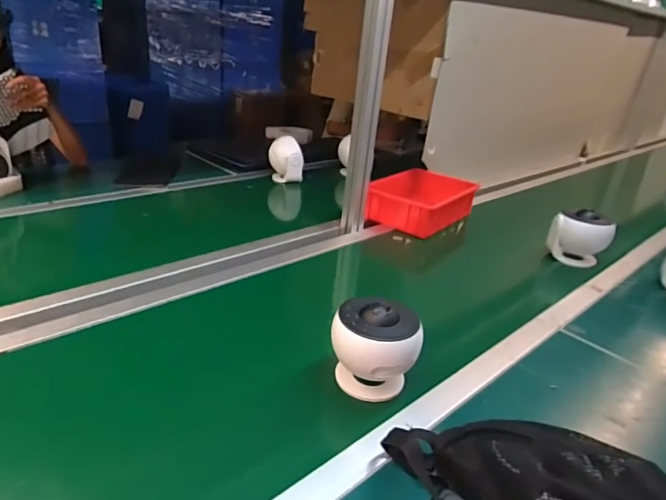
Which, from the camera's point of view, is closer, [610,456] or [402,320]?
[610,456]

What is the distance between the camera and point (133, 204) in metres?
1.564

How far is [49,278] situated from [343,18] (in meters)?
1.254

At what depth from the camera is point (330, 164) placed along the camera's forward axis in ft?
5.192

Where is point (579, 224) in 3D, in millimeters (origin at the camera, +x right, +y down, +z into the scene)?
(540, -57, 1041)

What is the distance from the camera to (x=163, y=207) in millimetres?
1594

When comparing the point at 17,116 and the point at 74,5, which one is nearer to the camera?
the point at 17,116

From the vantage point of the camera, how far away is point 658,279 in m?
1.122

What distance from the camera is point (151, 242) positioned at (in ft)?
5.341

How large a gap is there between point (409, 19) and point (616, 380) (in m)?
1.055

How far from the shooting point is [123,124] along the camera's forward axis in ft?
8.651

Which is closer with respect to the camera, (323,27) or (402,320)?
(402,320)

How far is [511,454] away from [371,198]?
81.6 cm

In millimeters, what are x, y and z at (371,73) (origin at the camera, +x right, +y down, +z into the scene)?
(81, -371, 984)

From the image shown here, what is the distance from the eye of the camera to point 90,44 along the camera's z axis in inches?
88.54

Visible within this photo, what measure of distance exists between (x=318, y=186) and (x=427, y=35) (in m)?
0.591

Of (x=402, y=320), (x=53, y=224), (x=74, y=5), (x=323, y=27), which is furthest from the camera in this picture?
(x=74, y=5)

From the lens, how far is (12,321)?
665 mm

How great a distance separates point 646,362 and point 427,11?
1.015 meters

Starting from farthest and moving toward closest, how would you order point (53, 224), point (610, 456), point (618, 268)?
point (53, 224), point (618, 268), point (610, 456)

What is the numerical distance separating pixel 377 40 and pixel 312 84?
74.8cm

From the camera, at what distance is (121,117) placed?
262.8cm

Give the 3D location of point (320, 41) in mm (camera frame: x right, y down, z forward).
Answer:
(-42, -705, 1570)
